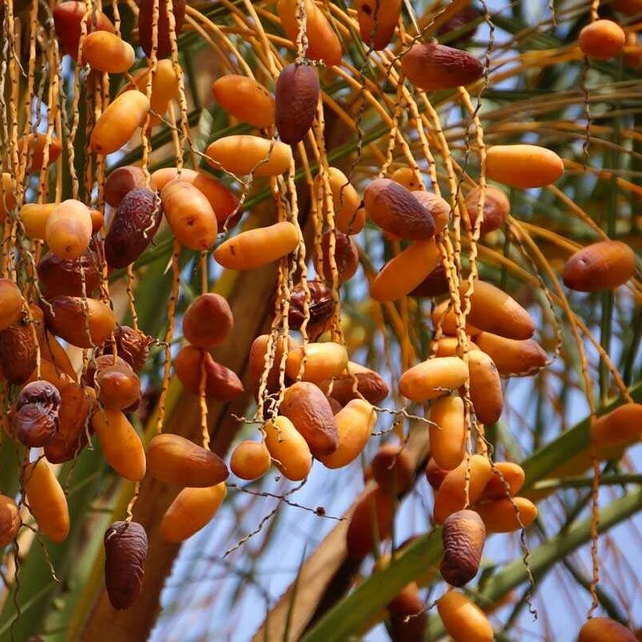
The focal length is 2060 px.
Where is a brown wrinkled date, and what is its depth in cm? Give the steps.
Location: (125, 563)
Opposite edges: (121, 610), (126, 522)
Apparent span = √((126 − 121)² + (610 − 522)²) = 88 px
Actual span ≈ 3.7 cm
Distance = focal length × actual span ÷ apparent span = 2060 × 3.7 ÷ 88 = 86.6 cm
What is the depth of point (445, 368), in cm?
86.6
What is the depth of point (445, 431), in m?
0.878
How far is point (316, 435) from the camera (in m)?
0.836
